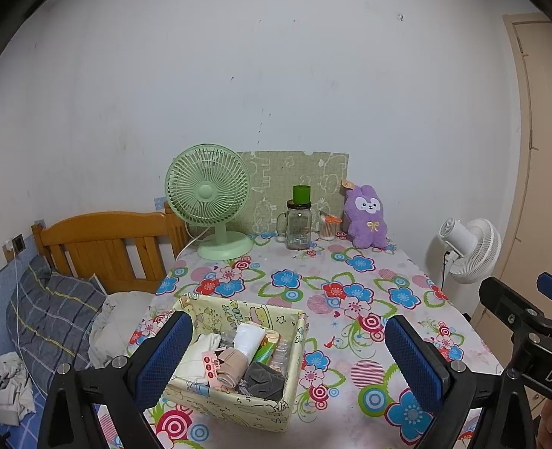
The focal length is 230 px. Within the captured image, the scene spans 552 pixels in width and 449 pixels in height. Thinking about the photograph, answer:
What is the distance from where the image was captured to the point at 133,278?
2.785 ft

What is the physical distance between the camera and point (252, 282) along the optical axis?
55.0 cm

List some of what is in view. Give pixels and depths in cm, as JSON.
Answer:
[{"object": "beige roll", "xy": [230, 366], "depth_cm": 21.7}, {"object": "wooden bed", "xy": [104, 247], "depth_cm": 78.1}, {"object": "white roll", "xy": [249, 338], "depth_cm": 26.3}, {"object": "pale yellow cartoon-print fabric box", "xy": [225, 408], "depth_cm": 19.7}, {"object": "green desk fan", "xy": [210, 206], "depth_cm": 55.7}, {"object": "purple plush rabbit", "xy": [366, 217], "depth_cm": 70.3}]

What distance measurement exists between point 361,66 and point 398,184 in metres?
0.469

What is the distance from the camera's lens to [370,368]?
0.984 feet

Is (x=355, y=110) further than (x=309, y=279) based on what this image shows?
Yes

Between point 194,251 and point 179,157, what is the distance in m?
0.317

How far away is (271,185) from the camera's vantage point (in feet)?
2.570

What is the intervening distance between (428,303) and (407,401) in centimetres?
27.2

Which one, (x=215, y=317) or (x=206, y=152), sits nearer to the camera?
(x=215, y=317)

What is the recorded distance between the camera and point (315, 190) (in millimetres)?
795

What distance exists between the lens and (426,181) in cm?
78.8

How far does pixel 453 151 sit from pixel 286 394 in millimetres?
1053

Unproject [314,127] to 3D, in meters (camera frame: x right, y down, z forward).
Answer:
(0.124, -0.326, 0.718)

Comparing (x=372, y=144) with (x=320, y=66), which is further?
(x=372, y=144)

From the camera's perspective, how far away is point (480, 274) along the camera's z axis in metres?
0.608

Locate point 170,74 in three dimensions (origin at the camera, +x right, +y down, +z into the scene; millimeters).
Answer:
(-363, -524, 616)

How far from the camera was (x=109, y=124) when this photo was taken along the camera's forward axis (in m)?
0.651
